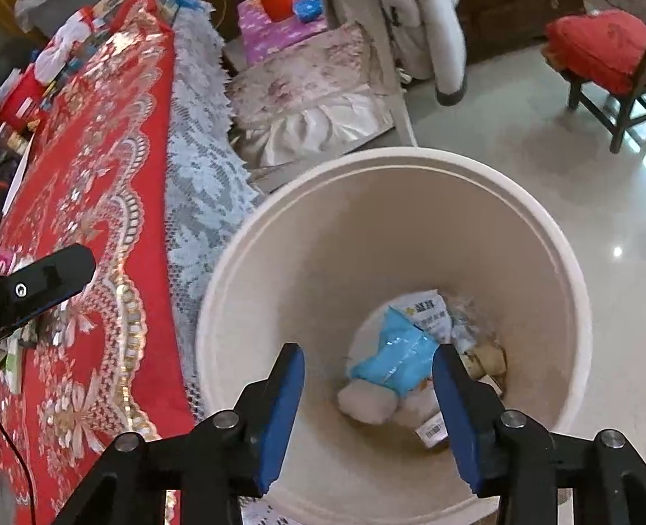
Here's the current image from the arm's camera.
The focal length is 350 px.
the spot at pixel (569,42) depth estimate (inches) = 25
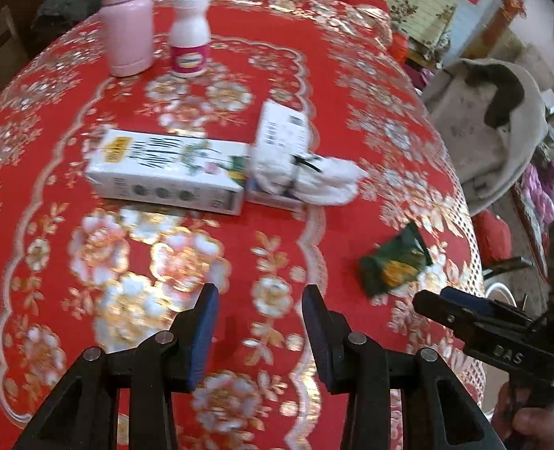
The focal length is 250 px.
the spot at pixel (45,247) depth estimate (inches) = 5
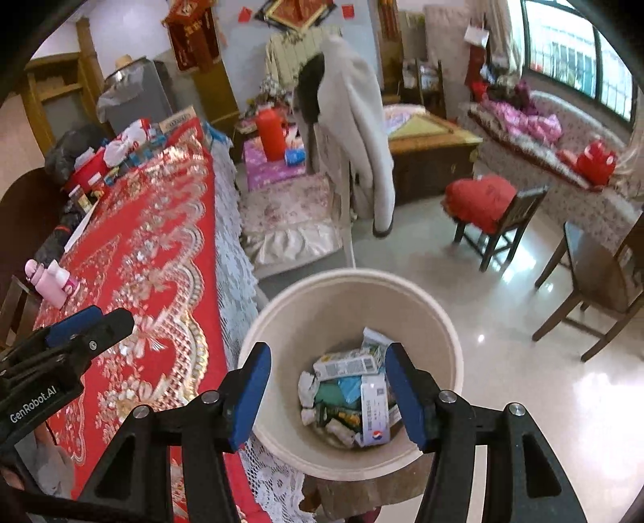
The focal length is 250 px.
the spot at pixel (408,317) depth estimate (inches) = 13
